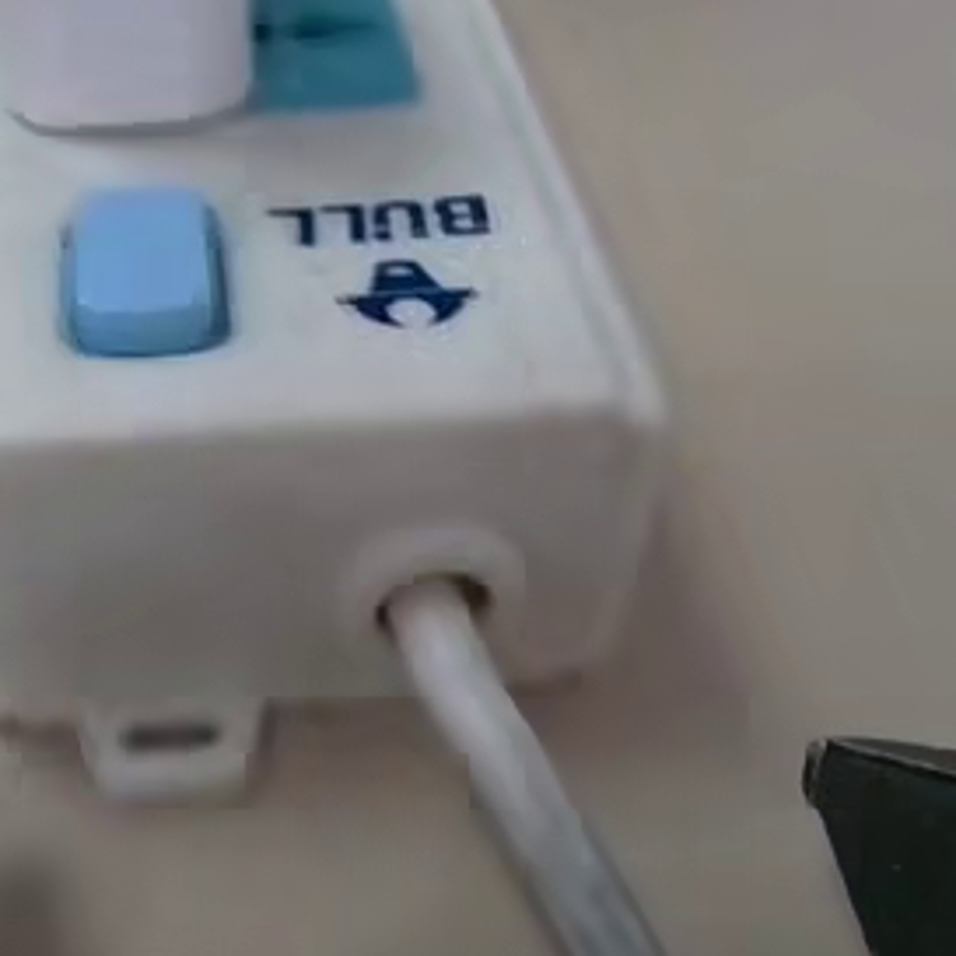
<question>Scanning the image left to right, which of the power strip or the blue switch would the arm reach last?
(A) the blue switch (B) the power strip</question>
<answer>B</answer>
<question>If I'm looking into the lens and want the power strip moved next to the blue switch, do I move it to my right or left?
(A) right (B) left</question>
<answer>A</answer>
